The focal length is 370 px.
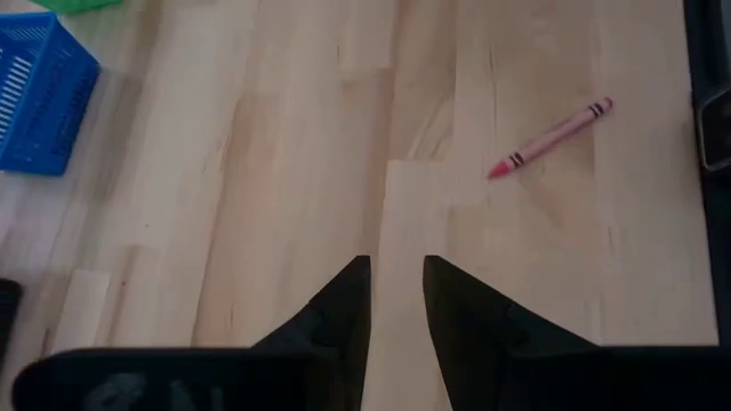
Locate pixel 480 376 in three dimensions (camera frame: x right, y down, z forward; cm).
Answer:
(2.1, 3.1, 6.9)

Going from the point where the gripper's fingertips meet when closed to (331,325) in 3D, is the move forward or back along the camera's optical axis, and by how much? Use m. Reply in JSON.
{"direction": "back", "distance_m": 0.046}

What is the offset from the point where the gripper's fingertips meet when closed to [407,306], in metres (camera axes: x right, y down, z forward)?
(0.016, 0.046, 0.139)

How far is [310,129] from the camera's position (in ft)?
0.984

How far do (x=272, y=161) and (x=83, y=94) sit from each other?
0.740 feet

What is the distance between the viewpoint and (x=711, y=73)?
238 mm

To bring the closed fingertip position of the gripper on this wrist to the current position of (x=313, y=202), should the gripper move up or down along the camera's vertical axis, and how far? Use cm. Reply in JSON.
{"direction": "up", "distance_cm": 2.4}

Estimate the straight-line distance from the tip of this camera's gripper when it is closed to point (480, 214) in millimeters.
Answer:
158

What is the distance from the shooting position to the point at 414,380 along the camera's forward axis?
237 millimetres

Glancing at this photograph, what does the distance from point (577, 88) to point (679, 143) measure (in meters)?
0.071

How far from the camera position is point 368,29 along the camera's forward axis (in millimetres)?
310

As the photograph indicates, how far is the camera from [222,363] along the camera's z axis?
34 millimetres

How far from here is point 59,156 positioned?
349 mm

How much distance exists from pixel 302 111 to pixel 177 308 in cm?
18.7

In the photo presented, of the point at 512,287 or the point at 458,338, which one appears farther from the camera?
the point at 512,287

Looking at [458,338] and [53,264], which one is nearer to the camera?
[458,338]

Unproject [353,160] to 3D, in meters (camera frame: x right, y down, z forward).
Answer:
(-0.011, -0.037, 0.285)

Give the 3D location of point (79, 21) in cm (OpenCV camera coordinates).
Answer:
(-32.0, -20.8, 40.5)

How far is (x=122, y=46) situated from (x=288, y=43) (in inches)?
7.54

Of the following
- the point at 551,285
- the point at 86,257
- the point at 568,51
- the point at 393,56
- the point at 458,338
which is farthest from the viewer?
the point at 86,257

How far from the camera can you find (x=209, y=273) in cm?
29.1

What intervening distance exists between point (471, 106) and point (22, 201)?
43.0cm

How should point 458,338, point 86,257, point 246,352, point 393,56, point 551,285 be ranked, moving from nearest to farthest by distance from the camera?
point 246,352
point 458,338
point 551,285
point 393,56
point 86,257

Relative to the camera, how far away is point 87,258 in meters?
0.324

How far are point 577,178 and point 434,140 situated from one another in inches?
3.89

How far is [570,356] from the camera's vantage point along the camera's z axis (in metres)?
0.044

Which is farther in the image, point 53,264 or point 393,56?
point 53,264
